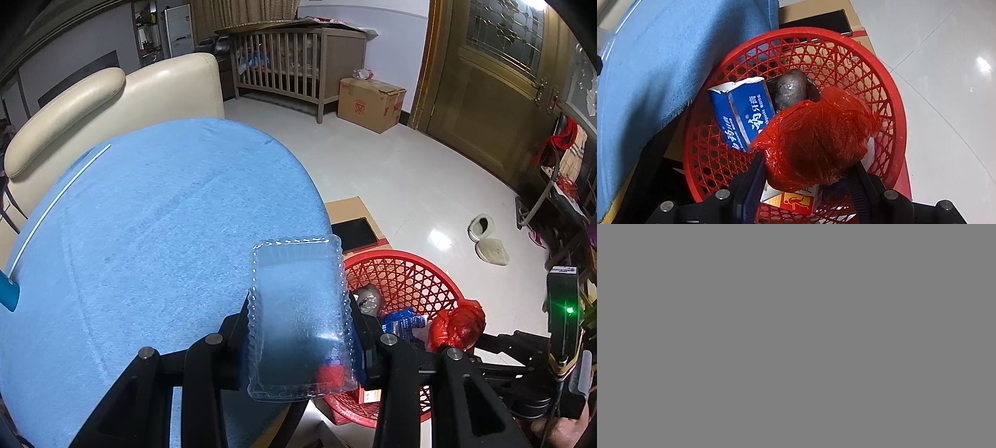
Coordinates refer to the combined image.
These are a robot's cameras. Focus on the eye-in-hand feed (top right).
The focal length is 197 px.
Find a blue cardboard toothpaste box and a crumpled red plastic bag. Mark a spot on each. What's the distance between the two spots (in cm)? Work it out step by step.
Blue cardboard toothpaste box: at (743, 112), depth ≈ 23.1 cm
Crumpled red plastic bag: at (816, 138), depth ≈ 9.7 cm
Difference across the image ≈ 8.1 cm
Depth difference = 23.1 - 9.7 = 13.4 cm
Total distance = √(difference across the image² + depth difference²) = √(8.1² + 13.4²) = 15.7 cm
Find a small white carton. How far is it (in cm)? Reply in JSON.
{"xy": [792, 199], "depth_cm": 21.5}
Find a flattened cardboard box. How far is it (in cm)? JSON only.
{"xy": [855, 28], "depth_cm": 37.1}
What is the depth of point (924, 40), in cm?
78.5
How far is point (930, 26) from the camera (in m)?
0.804
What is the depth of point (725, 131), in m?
0.248
